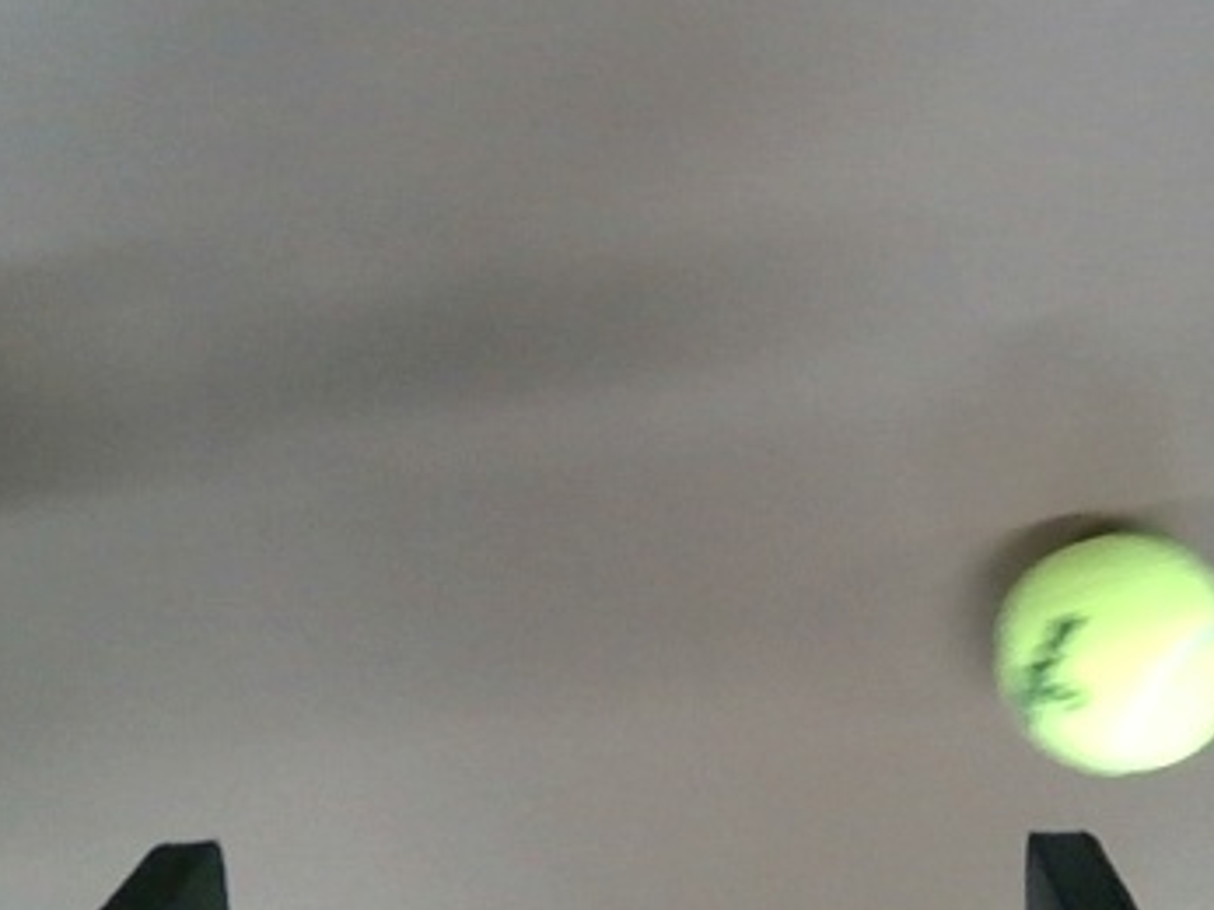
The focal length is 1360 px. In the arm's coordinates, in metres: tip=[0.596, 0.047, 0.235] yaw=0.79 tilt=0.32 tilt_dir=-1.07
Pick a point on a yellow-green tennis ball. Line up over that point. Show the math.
Yellow-green tennis ball: at (1124, 649)
Spot straight below the gripper: (747, 230)
Offset right in the picture ≈ 0.107 m
Offset up in the picture ≈ -0.104 m
Picture right, in the arm's axes = (cos(yaw), sin(yaw)) = (cos(0.79), sin(0.79)) = (0.704, 0.710)
Picture up, in the arm's axes = (-sin(yaw), cos(yaw)) = (-0.710, 0.704)
Move = offset right · picture right + offset up · picture up = 0.107 · (0.704, 0.710) + (-0.104) · (-0.710, 0.704) = (0.149, 0.003) m
Target = tip + move = (0.596, 0.047) + (0.149, 0.003) = (0.745, 0.050) m
Distance to move = √(0.149² + 0.003²) = 0.149 m
Already lined up (within 0.02 m)? 0.149 ≥ 0.02, so no
